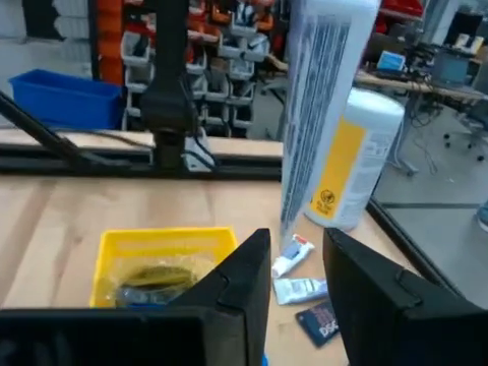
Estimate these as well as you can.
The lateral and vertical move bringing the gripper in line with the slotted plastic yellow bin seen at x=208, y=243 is 8.1 centimetres left and 15.9 centimetres down.
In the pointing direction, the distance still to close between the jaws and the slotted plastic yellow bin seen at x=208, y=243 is 26.7 centimetres.
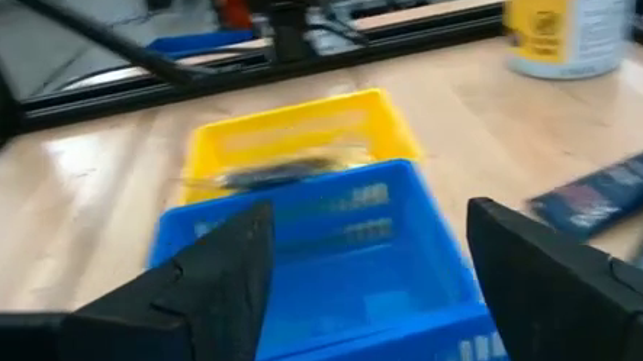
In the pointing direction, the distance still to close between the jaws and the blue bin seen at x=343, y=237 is 15.8 centimetres.
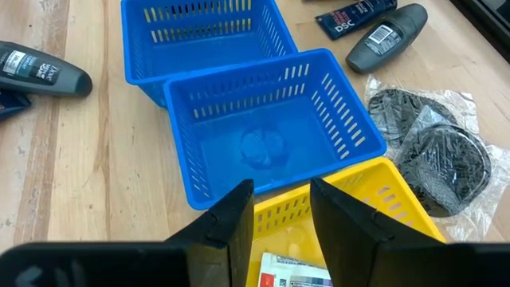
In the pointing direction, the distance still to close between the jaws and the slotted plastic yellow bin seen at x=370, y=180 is 8.5 centimetres.
